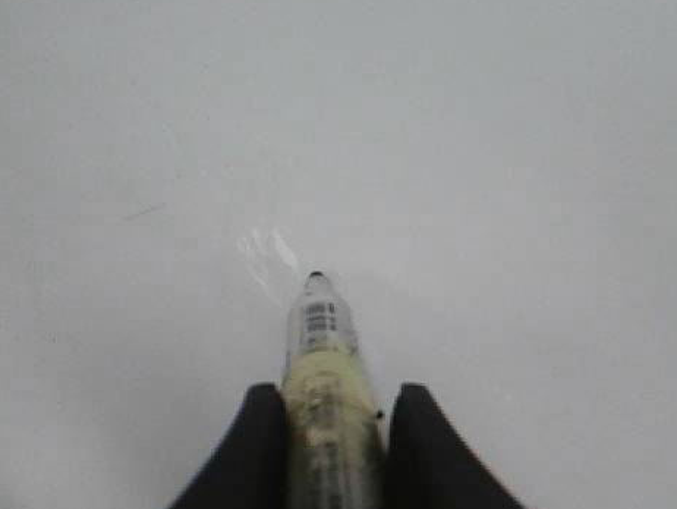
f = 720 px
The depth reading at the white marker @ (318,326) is 6.0 in.
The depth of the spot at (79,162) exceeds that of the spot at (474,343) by 1.7 in.
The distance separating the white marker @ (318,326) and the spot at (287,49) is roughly 4.6 in.
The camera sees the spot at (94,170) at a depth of 9.4 in.
